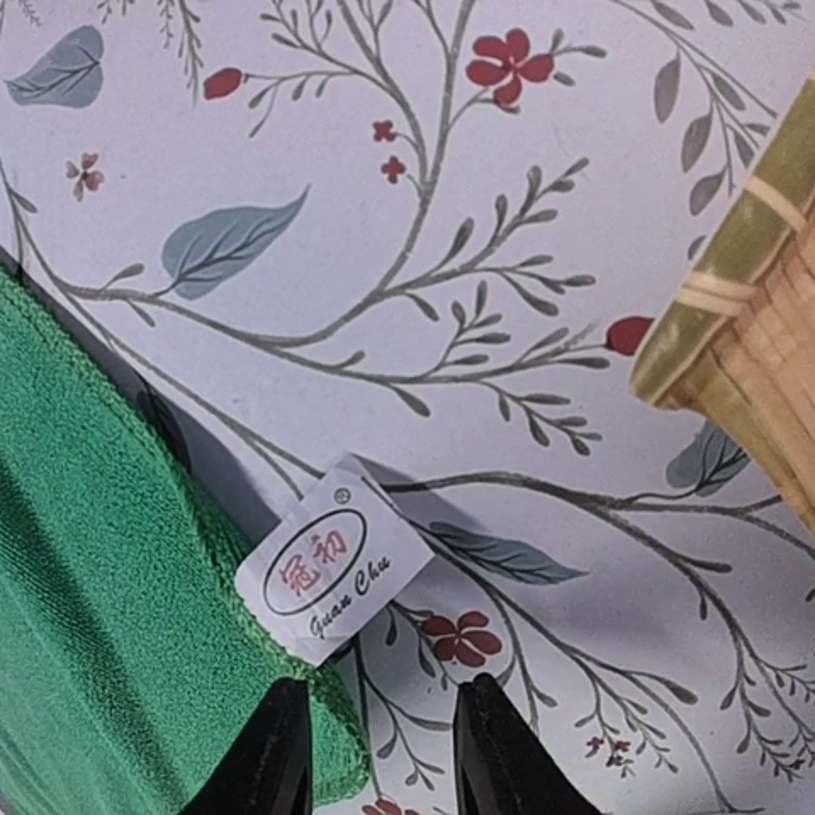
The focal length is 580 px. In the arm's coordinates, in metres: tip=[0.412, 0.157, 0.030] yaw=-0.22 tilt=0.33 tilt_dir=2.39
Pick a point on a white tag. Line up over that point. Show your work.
White tag: pixel (343, 552)
Going straight down, the gripper lands at: (410, 628)
Error right in the image ~ -0.009 m
Error up in the image ~ 0.024 m
Image right, in the arm's axes = (cos(yaw), sin(yaw)) = (cos(-0.22), sin(-0.22)) = (0.976, -0.218)
Image up, in the arm's axes = (-sin(yaw), cos(yaw)) = (0.218, 0.976)
Move = error right * image right + error up * image up = -0.009 * (0.976, -0.218) + 0.024 * (0.218, 0.976) = (-0.004, 0.025) m
Goal = tip + move = (0.412, 0.157) + (-0.004, 0.025) = (0.408, 0.182) m
Distance to move = sqrt((-0.004)**2 + 0.025**2) = 0.025 m
Lined up to begin with (within 0.02 m)? 0.025 >= 0.02, so no
